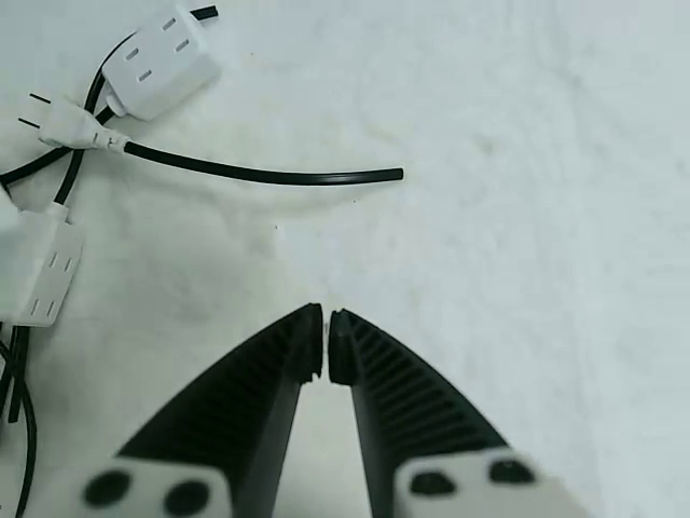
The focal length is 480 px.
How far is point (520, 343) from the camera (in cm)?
20.9
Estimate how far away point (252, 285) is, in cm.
22.4
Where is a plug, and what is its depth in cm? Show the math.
Position in the image: (164, 62)
Endpoints: (107, 102), (202, 32)
Size in the image = sqrt((202 - 107)^2 + (102 - 32)^2) = 118 px
Actual size: about 5.7 cm
Distance = focal length * actual size / size in the image = 480 * 5.7 / 118 = 23.2 cm
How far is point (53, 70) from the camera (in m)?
0.24
